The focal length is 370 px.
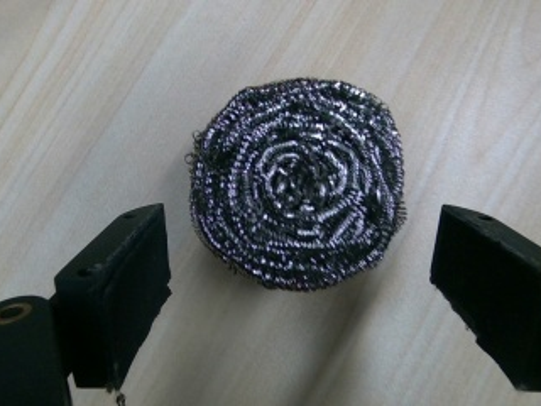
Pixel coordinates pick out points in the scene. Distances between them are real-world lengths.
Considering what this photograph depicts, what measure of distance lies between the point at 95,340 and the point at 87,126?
87mm

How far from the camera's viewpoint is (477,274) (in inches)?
3.18

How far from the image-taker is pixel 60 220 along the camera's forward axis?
0.408ft

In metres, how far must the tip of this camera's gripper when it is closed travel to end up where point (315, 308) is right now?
0.031

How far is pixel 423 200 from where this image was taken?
0.130 metres

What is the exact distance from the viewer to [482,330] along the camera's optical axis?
8.0cm

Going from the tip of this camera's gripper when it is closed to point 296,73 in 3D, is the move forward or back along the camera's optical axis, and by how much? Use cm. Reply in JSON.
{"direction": "forward", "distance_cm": 1.9}

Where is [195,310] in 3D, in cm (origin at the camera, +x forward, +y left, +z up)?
(12.3, 2.5, -3.6)

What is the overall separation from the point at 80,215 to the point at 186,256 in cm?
3.9

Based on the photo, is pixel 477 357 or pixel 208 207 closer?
pixel 208 207

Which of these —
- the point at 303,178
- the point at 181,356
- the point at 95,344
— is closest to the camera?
the point at 95,344

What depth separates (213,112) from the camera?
13.0 centimetres

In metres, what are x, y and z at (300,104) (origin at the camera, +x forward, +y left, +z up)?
(0.090, -0.007, 0.024)

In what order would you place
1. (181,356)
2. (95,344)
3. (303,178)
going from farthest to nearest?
(181,356), (303,178), (95,344)

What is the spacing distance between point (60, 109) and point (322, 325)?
11.8 centimetres

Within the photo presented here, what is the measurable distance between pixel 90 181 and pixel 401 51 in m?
0.121

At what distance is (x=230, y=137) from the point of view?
0.091 meters

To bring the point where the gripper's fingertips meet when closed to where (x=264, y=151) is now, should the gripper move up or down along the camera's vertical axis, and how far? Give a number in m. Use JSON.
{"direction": "up", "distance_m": 0.020}

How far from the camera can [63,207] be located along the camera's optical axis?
0.125 m

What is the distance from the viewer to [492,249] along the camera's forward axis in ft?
0.250

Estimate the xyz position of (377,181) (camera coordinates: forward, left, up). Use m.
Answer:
(0.089, -0.026, 0.005)

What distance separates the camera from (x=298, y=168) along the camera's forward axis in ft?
0.288

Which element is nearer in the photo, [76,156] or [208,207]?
[208,207]

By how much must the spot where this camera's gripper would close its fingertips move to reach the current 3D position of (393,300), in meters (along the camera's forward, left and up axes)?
(0.013, -0.033, -0.026)

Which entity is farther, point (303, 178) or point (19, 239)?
point (19, 239)

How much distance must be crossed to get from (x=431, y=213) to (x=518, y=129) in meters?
0.046
